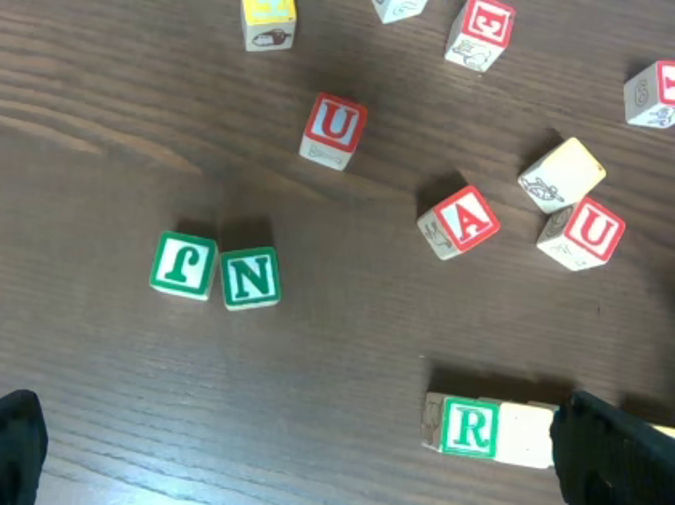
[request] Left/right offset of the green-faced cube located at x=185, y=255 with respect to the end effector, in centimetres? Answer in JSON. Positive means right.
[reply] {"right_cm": -5.6}
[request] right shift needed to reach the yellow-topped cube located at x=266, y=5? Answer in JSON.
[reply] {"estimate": false}
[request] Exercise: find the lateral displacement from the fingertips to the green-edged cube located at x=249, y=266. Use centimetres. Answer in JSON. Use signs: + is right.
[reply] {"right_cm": -2.3}
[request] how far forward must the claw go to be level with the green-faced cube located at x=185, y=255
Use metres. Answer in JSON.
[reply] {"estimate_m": 0.170}
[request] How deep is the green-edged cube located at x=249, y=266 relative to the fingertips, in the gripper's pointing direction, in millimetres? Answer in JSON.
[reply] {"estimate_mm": 169}
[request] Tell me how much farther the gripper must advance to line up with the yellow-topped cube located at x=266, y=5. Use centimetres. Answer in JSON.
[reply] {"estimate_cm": 26.4}
